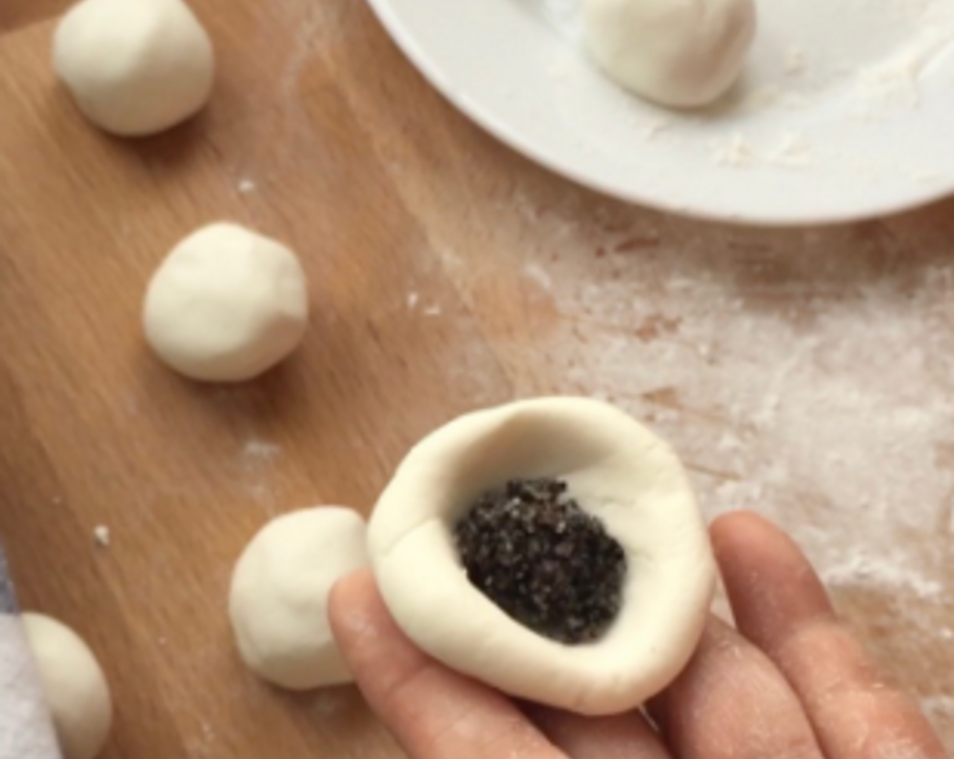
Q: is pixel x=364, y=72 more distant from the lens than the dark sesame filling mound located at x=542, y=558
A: Yes
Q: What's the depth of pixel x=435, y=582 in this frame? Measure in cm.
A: 31.3 centimeters
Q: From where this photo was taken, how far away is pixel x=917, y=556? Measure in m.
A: 0.407 meters
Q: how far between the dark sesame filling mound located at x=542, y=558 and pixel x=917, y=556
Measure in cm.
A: 11.8 centimeters
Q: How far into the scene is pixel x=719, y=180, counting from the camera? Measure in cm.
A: 40.8 centimeters
